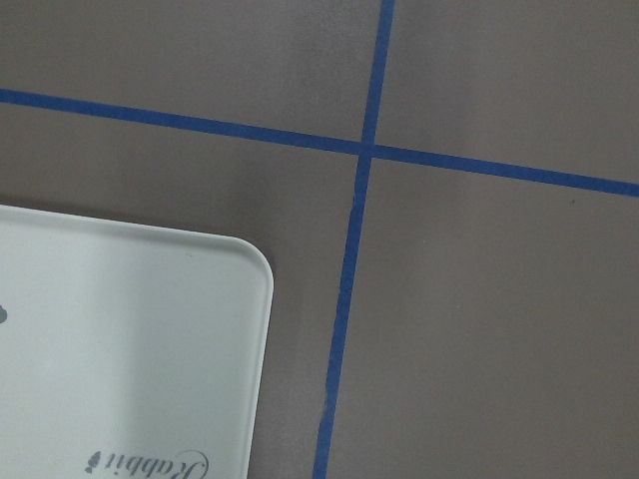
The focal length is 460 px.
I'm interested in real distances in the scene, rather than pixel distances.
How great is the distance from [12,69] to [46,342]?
0.206 metres

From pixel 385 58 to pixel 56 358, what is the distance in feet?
1.097

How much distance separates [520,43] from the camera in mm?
356

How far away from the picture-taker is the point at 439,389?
0.350 meters

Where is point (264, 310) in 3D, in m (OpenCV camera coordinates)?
(-0.042, 0.055, 0.344)

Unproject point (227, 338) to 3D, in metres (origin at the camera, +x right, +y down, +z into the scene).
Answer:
(-0.069, 0.075, 0.343)

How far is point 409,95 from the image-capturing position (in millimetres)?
353

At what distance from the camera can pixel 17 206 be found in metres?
0.342

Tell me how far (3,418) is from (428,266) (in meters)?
0.335

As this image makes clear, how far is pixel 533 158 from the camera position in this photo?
1.165ft

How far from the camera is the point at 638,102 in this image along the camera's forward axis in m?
0.358

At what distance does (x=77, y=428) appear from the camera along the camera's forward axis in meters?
0.339

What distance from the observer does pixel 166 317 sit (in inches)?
13.47

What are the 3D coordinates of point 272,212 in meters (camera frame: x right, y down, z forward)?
(-0.036, -0.019, 0.348)

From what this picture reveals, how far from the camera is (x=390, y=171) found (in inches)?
13.83

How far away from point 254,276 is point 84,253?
0.415 feet

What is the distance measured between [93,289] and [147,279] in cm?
4.0

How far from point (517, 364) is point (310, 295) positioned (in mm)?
168
